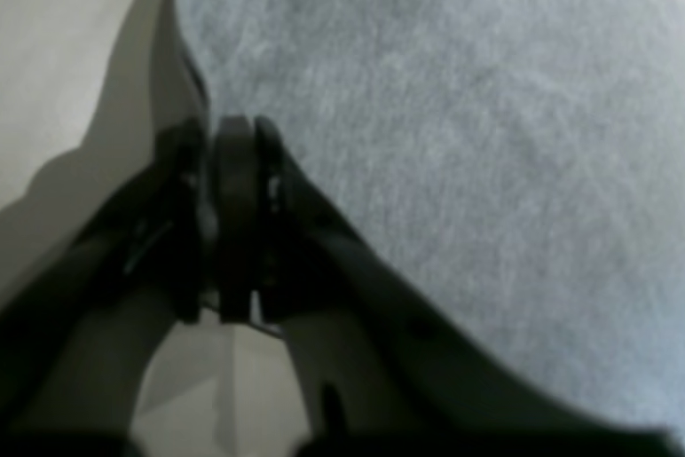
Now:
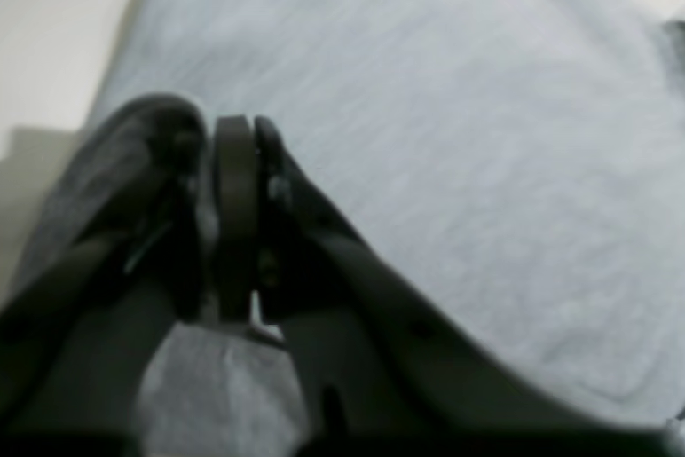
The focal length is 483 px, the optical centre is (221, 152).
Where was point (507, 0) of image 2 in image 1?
out of view
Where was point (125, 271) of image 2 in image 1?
on the gripper
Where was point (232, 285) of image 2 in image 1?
on the gripper
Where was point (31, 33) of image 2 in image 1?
out of view
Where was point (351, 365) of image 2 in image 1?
on the gripper
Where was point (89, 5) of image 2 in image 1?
out of view
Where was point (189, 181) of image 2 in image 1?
on the gripper
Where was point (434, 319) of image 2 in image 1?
on the gripper
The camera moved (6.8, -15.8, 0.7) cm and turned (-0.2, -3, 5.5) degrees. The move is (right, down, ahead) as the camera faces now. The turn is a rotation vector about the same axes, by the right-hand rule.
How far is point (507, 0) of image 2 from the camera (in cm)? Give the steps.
In image 1: out of view, so can't triangulate
Depth by eye: about 26.7 cm
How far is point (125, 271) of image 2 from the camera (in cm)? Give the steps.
In image 1: it moves with the camera, so can't triangulate
Depth by eye: about 7.2 cm
